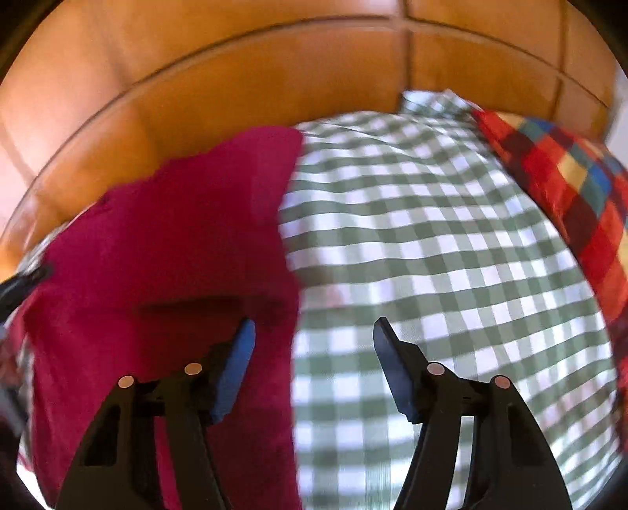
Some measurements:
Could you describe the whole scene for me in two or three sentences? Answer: A dark red cloth is draped over the left part of a surface covered in green-and-white checked fabric. A colourful plaid fabric in red, orange, yellow and blue sits at the right, and a curved tan panel with seams runs along the back. Black gripper parts with copper-coloured fasteners are visible in the foreground.
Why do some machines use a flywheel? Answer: A flywheel stores rotational energy and helps keep a machine's speed steady.
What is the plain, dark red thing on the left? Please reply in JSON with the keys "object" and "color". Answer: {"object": "cloth", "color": "dark red"}
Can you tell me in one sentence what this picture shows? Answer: Black gripper fingers reach toward a dark red cloth lying on a checked fabric surface, with a tan, padded-looking panel behind.
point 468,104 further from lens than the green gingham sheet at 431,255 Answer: yes
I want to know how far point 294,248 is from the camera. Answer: approx. 16.4 cm
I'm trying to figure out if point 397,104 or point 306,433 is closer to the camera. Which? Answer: point 306,433
